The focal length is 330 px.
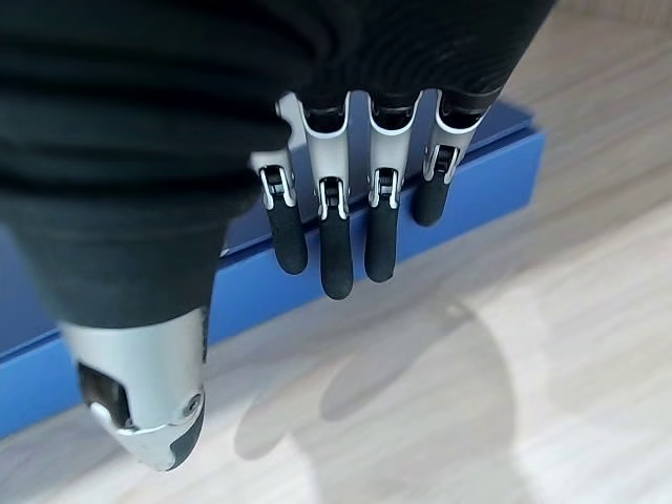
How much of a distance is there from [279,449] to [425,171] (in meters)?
0.16

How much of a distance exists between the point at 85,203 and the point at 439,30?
0.07 m

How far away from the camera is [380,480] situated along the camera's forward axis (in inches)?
5.90

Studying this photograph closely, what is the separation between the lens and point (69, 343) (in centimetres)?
6.5

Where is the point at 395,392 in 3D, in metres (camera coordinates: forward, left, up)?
(0.173, -0.040, -0.065)

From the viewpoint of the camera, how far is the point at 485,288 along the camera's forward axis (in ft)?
0.65

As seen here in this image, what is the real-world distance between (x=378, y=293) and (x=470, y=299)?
55mm

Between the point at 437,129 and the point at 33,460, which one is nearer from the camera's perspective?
the point at 437,129

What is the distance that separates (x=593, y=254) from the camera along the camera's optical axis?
0.19 metres

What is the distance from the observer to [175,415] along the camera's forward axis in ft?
0.27

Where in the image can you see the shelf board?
[504, 399]

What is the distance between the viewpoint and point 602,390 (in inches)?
5.85

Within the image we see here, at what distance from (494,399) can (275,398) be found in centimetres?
11.4

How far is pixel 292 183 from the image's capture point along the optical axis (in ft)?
0.47

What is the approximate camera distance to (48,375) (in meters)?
0.18

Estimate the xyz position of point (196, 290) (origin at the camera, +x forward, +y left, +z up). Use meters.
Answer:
(0.064, 0.024, -0.004)

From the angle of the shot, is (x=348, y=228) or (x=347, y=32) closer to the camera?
(x=347, y=32)

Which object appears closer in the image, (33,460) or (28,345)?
(28,345)
